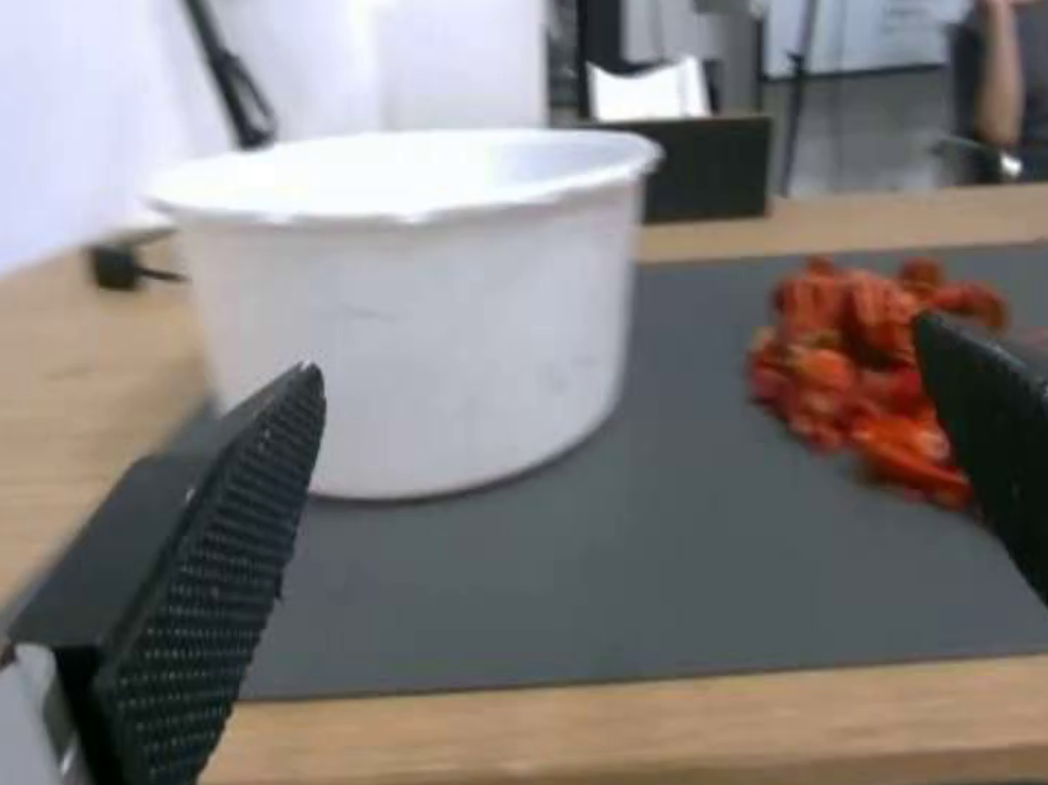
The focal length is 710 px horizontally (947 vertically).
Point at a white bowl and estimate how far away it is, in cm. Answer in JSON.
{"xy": [423, 306], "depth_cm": 23.8}
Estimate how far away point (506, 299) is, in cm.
24.6
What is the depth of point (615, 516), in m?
0.26
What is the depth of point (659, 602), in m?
0.22
